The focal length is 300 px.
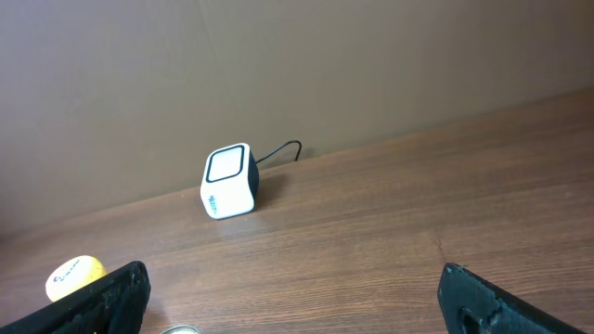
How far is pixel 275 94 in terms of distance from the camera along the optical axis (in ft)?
1.980

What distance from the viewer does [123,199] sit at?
75.9cm

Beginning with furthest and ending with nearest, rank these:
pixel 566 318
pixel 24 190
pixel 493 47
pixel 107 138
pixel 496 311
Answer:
pixel 24 190 > pixel 107 138 > pixel 493 47 > pixel 566 318 > pixel 496 311

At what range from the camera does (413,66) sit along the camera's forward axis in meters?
0.555

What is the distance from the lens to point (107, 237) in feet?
2.006

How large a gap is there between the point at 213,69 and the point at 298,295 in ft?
1.491

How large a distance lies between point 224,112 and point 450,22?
1.488 ft

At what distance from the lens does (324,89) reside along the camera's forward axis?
1.936ft

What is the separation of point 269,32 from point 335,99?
0.176 metres

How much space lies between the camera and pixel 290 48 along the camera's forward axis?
56.1 centimetres

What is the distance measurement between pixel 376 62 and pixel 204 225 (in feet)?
1.412

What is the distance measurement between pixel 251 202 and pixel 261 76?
0.821 ft

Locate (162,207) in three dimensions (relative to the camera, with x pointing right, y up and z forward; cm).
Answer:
(-28.9, -9.1, 66.0)

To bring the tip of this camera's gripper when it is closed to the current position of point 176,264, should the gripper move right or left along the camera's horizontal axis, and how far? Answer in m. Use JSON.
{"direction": "left", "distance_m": 0.176}

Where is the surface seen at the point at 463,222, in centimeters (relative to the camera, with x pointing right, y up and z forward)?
(19.5, -6.5, 34.5)

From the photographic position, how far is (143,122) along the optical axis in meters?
0.657

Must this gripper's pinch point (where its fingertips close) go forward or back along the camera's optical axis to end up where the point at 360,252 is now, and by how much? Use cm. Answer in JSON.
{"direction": "forward", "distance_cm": 25.9}

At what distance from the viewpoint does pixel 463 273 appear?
0.271ft

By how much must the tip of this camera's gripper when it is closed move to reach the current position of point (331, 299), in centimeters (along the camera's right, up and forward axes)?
(3.9, -10.2, 21.3)

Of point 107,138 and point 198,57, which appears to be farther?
point 107,138

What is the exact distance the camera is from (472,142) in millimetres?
494

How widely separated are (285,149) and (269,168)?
5.3 cm

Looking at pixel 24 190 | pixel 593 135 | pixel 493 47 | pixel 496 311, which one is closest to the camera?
pixel 496 311

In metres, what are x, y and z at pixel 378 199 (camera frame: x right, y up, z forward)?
(0.121, -0.049, 0.435)

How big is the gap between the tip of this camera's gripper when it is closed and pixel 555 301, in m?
0.266

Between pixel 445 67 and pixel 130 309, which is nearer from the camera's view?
pixel 130 309
